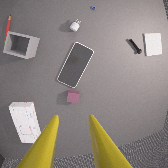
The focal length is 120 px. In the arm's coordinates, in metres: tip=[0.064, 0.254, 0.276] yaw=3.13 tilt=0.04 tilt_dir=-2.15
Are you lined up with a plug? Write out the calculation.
Plug: pixel (75, 26)
Where the gripper would land: (71, 71)
Gap right in the image: about 0.013 m
Gap up in the image: about 0.158 m
Image right, in the arm's axes = (cos(yaw), sin(yaw)) = (cos(3.13), sin(3.13)) = (-1.000, 0.012)
Image up, in the arm's axes = (-sin(yaw), cos(yaw)) = (-0.012, -1.000)
Move = gap right * image right + gap up * image up = 0.013 * (-1.000, 0.012) + 0.158 * (-0.012, -1.000) = (-0.015, -0.158) m
Goal = tip + move = (0.064, 0.254) + (-0.015, -0.158) = (0.049, 0.096) m
Distance to move = sqrt((-0.015)^2 + (-0.158)^2) = 0.159 m
Lined up (within 0.02 m)? 0.159 >= 0.02, so no
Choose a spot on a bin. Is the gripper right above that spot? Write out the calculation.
Bin: pixel (21, 45)
Where the gripper would land: (71, 71)
Gap right in the image: about -0.190 m
Gap up in the image: about 0.104 m
Image right, in the arm's axes = (cos(yaw), sin(yaw)) = (cos(3.13), sin(3.13)) = (-1.000, 0.012)
Image up, in the arm's axes = (-sin(yaw), cos(yaw)) = (-0.012, -1.000)
Move = gap right * image right + gap up * image up = -0.190 * (-1.000, 0.012) + 0.104 * (-0.012, -1.000) = (0.189, -0.106) m
Goal = tip + move = (0.064, 0.254) + (0.189, -0.106) = (0.253, 0.148) m
Distance to move = sqrt(0.189^2 + (-0.106)^2) = 0.217 m
Lined up (within 0.02 m)? 0.217 >= 0.02, so no
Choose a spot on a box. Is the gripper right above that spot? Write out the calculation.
Box: pixel (25, 121)
Where the gripper would land: (71, 71)
Gap right in the image: about -0.196 m
Gap up in the image: about -0.200 m
Image right, in the arm's axes = (cos(yaw), sin(yaw)) = (cos(3.13), sin(3.13)) = (-1.000, 0.012)
Image up, in the arm's axes = (-sin(yaw), cos(yaw)) = (-0.012, -1.000)
Move = gap right * image right + gap up * image up = -0.196 * (-1.000, 0.012) + (-0.200) * (-0.012, -1.000) = (0.198, 0.198) m
Goal = tip + move = (0.064, 0.254) + (0.198, 0.198) = (0.262, 0.452) m
Distance to move = sqrt(0.198^2 + 0.198^2) = 0.280 m
Lined up (within 0.02 m)? 0.280 >= 0.02, so no
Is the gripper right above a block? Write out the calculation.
Block: pixel (72, 96)
Where the gripper would land: (71, 71)
Gap right in the image: about 0.005 m
Gap up in the image: about -0.094 m
Image right, in the arm's axes = (cos(yaw), sin(yaw)) = (cos(3.13), sin(3.13)) = (-1.000, 0.012)
Image up, in the arm's axes = (-sin(yaw), cos(yaw)) = (-0.012, -1.000)
Move = gap right * image right + gap up * image up = 0.005 * (-1.000, 0.012) + (-0.094) * (-0.012, -1.000) = (-0.004, 0.094) m
Goal = tip + move = (0.064, 0.254) + (-0.004, 0.094) = (0.060, 0.348) m
Distance to move = sqrt((-0.004)^2 + 0.094^2) = 0.094 m
Lined up (within 0.02 m)? 0.094 >= 0.02, so no
